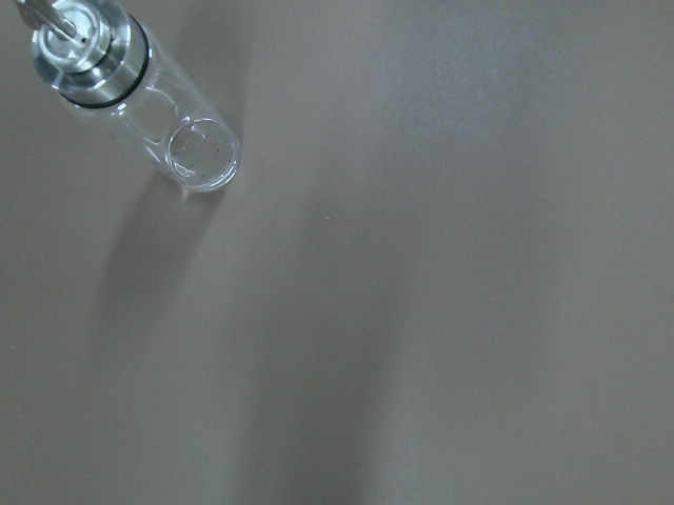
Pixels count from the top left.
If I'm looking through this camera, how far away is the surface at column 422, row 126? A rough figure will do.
~38 centimetres
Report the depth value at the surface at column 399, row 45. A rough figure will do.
~39 centimetres
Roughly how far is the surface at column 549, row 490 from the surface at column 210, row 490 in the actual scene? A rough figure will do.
~25 centimetres
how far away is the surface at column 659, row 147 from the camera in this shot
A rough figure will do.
~37 centimetres
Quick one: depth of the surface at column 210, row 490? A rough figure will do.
~36 centimetres
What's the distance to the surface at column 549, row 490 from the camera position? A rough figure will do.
~34 centimetres
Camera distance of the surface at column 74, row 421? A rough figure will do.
~38 centimetres
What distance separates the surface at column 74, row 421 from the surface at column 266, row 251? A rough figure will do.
~20 centimetres
